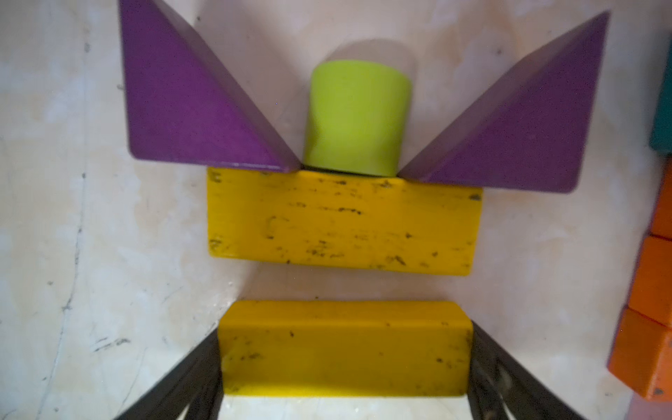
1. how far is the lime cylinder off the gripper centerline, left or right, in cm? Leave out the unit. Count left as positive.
-0.5
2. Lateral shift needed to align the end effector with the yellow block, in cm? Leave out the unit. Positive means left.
-0.2
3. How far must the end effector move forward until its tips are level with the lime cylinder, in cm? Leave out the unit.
1.2
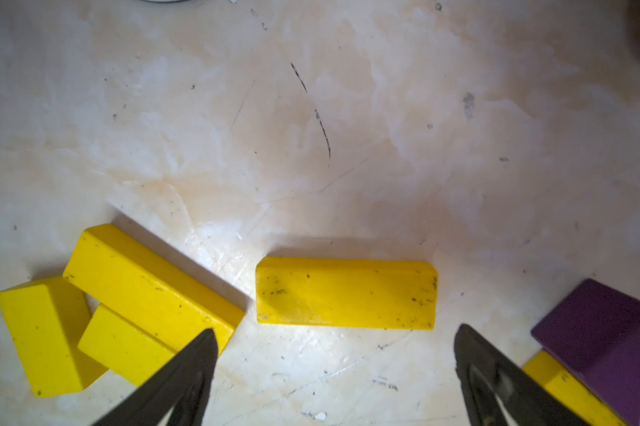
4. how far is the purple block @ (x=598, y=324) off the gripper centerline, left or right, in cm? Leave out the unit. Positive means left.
-12.7
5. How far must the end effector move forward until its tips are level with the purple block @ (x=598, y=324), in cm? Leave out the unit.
1.8
